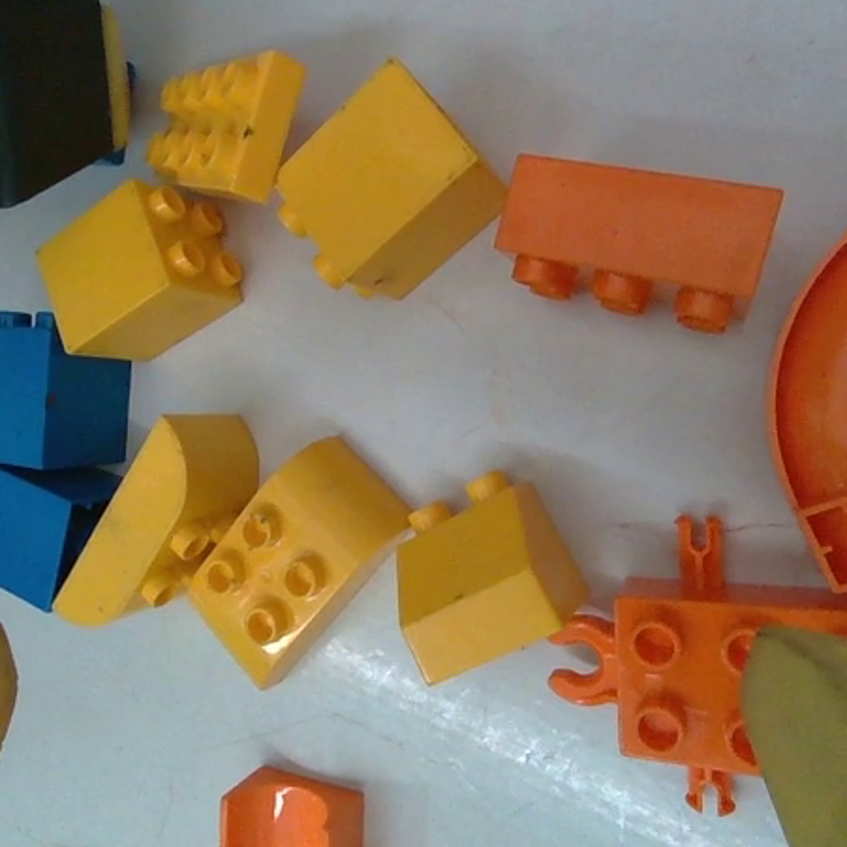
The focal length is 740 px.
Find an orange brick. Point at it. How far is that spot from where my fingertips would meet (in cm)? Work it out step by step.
Where the fingertips would meet: at (378, 660), depth ≈ 9.4 cm
Orange brick: at (648, 231), depth ≈ 13.2 cm
Forward = object depth - fingertip depth = 13.2 - 9.4 = 3.8 cm
Right of the fingertips ≈ 4.9 cm
Down from the fingertips ≈ -6.3 cm
Straight-line distance = √(forward² + right² + down²) = √(3.8² + 4.9² + (-6.3)²) = 8.8 cm
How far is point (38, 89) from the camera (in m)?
0.169
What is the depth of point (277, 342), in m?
0.203
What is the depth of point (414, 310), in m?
0.186
